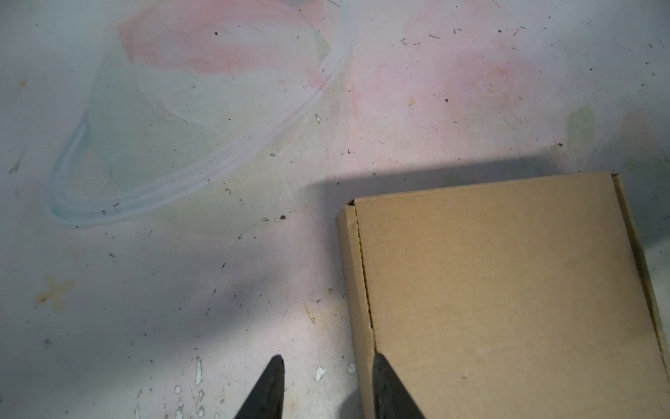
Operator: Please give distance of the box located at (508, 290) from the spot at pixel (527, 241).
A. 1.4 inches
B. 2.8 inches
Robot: A
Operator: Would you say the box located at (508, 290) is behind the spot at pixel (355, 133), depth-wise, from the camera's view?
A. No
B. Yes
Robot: A
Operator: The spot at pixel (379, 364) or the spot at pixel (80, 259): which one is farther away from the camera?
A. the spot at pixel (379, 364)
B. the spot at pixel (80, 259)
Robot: B
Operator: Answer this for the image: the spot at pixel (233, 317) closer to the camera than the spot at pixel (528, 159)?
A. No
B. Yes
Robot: B
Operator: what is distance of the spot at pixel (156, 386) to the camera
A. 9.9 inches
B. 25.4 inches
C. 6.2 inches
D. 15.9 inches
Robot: C
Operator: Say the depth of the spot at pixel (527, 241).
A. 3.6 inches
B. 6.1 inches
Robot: B
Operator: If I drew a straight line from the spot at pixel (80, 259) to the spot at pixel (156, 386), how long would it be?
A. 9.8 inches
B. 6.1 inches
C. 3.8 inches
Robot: C
